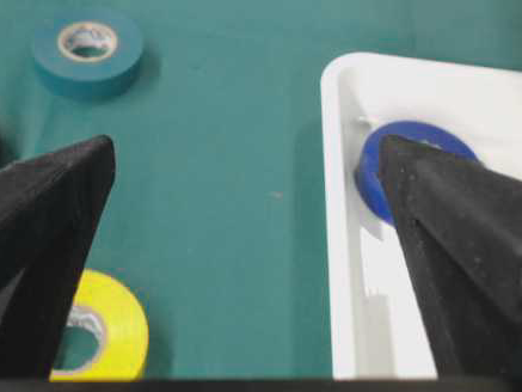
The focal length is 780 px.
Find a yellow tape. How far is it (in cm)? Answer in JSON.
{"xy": [105, 308], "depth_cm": 36.6}
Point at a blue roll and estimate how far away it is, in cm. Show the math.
Pixel: (87, 51)
Endpoints: (34, 54), (141, 54)
Size in pixels = 141 - 34 = 107 px
True size ≈ 6.5 cm
Distance = focal length × true size / size in pixels = 780 × 6.5 / 107 = 47.4 cm
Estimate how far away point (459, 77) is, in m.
0.483
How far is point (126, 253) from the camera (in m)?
0.409
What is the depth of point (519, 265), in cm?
8.9
